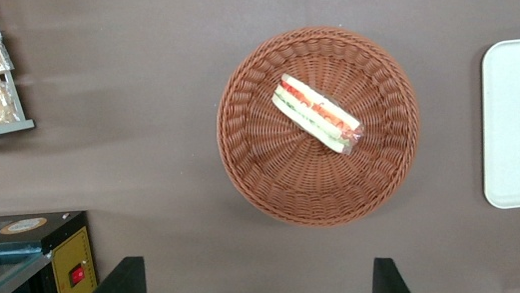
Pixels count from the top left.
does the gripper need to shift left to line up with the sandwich No.
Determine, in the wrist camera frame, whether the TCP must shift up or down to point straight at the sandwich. Up.
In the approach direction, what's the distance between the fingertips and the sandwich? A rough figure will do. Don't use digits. Fourteen inches.
